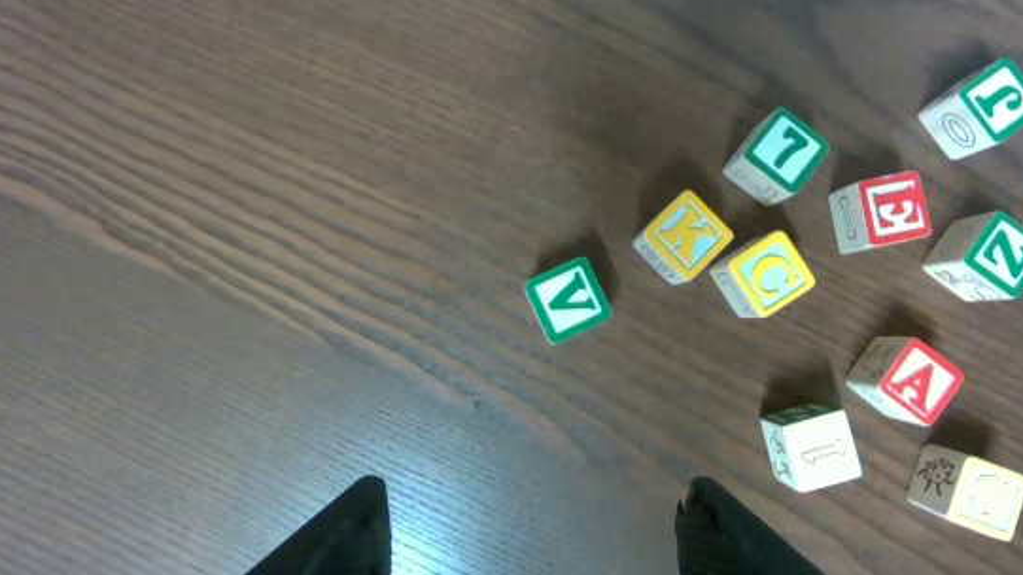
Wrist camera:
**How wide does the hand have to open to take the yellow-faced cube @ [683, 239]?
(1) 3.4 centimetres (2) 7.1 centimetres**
1

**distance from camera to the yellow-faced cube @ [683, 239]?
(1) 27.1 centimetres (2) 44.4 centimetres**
1

